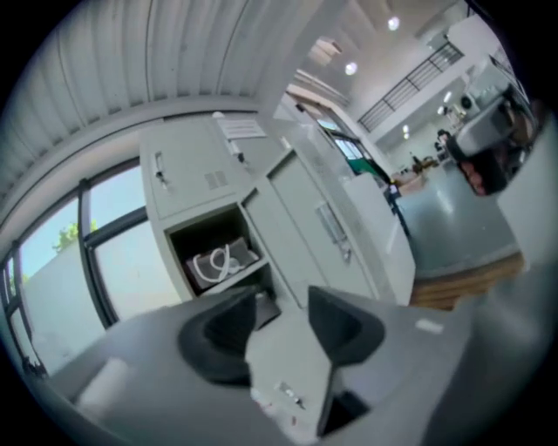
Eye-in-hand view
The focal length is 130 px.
Taking 5.7 in as the threshold, is the spot at pixel (297, 233) beyond it from the camera? Write 1 for yes and 0 for no.
1
What distance separates the spot at pixel (172, 233) from the spot at pixel (268, 254)?
12.5 in
I need the actual distance from the spot at pixel (200, 273) to the spot at pixel (297, 233), not the on-screen one.
10.8 in
